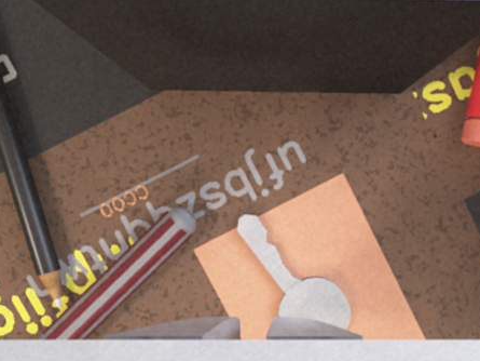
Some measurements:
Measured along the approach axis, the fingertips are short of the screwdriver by 1.9cm.
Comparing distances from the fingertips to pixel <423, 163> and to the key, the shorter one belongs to the key.
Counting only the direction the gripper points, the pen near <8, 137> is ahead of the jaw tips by 2.2cm.
